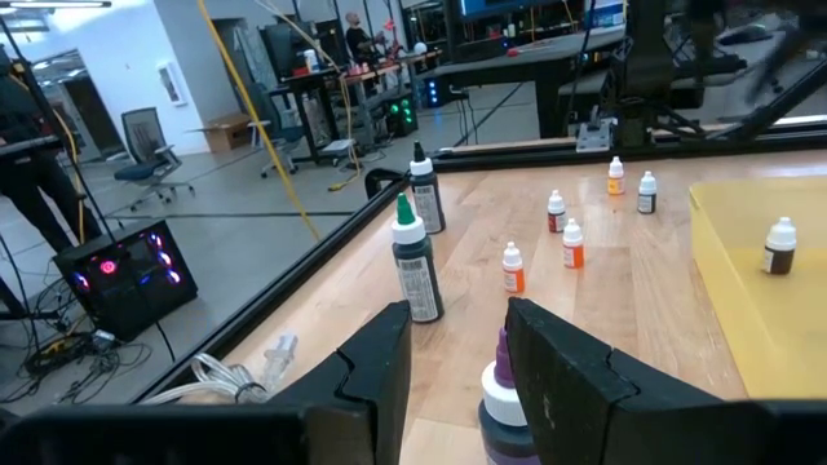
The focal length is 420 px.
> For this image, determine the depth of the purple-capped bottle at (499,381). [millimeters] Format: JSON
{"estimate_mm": 214}
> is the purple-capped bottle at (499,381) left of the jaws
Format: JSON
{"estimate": false}
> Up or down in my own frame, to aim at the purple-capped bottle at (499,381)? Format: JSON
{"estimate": "down"}
